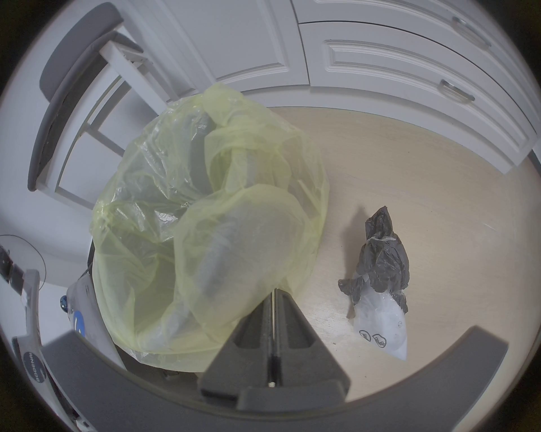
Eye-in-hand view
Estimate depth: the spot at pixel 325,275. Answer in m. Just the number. 0.249
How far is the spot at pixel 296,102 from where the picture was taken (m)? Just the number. 0.412
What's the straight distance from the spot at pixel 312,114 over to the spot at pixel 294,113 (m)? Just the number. 0.063
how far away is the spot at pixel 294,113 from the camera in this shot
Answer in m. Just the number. 0.421
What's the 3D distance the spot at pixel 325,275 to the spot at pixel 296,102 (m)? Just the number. 0.518
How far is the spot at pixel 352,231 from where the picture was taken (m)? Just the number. 0.259
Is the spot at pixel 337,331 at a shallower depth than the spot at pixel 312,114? Yep
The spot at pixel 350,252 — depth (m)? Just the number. 0.248
